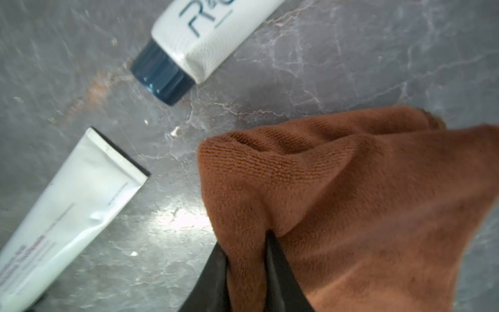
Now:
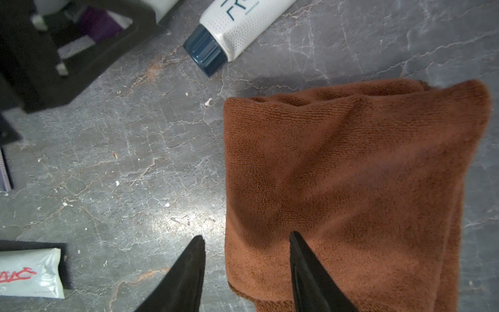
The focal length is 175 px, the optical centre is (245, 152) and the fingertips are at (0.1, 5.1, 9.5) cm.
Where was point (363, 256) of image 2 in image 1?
[364, 310]
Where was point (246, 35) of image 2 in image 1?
[218, 53]
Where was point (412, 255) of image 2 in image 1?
[414, 307]
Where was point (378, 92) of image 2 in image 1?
[379, 126]
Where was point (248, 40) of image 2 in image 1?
[221, 58]
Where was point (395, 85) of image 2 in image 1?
[398, 118]
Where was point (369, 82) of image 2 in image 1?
[369, 113]
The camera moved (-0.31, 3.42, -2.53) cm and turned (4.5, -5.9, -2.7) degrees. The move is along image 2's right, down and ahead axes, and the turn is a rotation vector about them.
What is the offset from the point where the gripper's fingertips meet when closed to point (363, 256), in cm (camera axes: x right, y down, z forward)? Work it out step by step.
Same point in image 1: (364, 310)
Lens distortion: small
With the camera's turn undone = (364, 310) rotated by (-4.5, 5.9, 2.7) degrees = (395, 359)
Shift in y = 359 - 256 = 103 px
Pixels from centre = 359 - 152 = 207 px
Depth = (focal length · move down - pixels from centre · move ahead) / shift = (175 · 3.42 - 207 · (-2.53)) / 103 = (598.5 - (-523.71)) / 103 = 1122.21 / 103 = 10.9 cm
Right of the camera ≈ 7.4 cm
Down from the camera ≈ 6.1 cm
From the fingertips = (right, down, depth) - fingertips = (7.4, 6.1, 10.9) - (0.1, 5.1, 9.5) = (7.3, 1.0, 1.4) cm
Would closing now pinch that exact spot? no
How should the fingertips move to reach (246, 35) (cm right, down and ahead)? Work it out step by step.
Same point in image 1: (218, 53)
Lens distortion: small, but non-square pixels can throw off triangulation
Depth by eye ≈ 12.1 cm
Right of the camera ≈ 0.1 cm
Down from the camera ≈ -7.5 cm
From the fingertips = (right, down, depth) - fingertips = (0.1, -7.5, 12.1) - (0.1, 5.1, 9.5) = (0.0, -12.6, 2.6) cm
Would closing now pinch that exact spot? no
